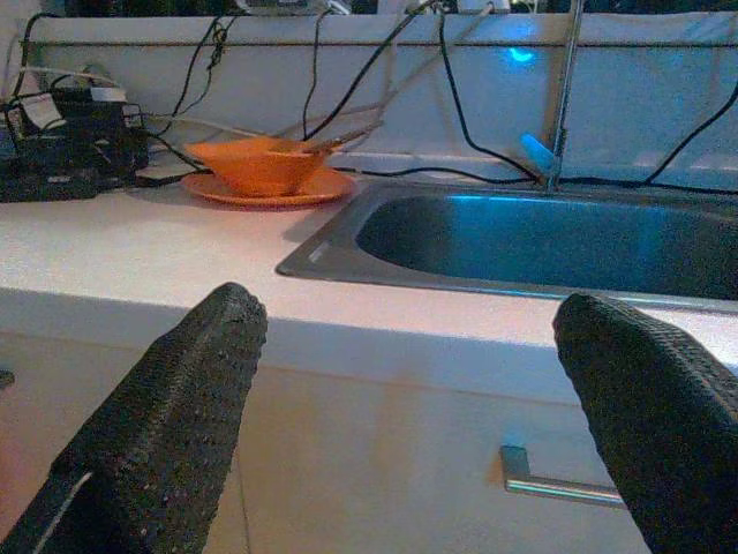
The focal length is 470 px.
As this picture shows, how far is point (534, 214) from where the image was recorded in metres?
0.651

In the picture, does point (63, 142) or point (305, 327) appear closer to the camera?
point (305, 327)

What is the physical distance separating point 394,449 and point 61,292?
0.809 feet

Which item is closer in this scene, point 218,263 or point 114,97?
point 218,263

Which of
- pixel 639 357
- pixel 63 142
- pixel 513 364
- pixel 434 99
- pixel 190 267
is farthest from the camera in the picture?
pixel 434 99

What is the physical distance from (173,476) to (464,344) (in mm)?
215

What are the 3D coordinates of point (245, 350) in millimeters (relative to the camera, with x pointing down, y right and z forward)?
(15, -25, 91)

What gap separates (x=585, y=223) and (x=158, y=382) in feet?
2.172

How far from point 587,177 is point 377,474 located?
587 millimetres

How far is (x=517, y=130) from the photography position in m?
0.701

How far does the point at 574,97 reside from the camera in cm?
67.7

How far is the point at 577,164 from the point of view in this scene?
720 millimetres

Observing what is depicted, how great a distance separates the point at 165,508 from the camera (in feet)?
0.200

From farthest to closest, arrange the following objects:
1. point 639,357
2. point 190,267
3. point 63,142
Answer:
point 63,142 → point 190,267 → point 639,357

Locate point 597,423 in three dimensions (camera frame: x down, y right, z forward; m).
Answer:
(0.028, 0.042, 0.087)

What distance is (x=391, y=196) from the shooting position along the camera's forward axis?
0.628 metres

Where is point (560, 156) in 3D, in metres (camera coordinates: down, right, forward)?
(-0.169, 0.266, 0.664)

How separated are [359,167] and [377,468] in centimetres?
54.3

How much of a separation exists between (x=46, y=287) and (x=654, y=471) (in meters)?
0.365

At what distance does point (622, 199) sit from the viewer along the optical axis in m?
0.644

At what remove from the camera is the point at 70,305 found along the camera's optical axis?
0.309 meters

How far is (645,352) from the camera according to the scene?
0.237ft

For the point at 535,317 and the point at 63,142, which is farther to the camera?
the point at 63,142
